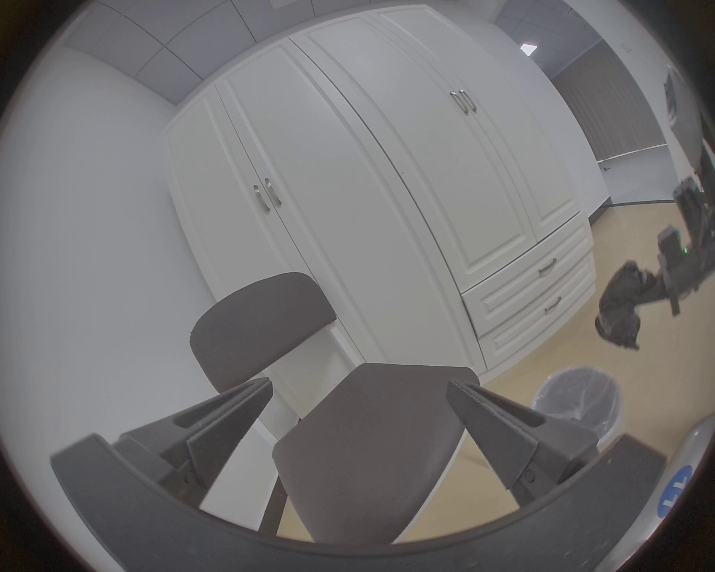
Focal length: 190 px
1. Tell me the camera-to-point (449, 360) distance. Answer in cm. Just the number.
65.6
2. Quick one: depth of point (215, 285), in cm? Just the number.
63.6
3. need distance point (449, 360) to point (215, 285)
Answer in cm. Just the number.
92.6
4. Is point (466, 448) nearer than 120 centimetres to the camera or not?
Yes
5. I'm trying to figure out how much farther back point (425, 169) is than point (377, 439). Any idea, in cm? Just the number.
26.5
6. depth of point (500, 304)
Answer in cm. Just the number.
59.8
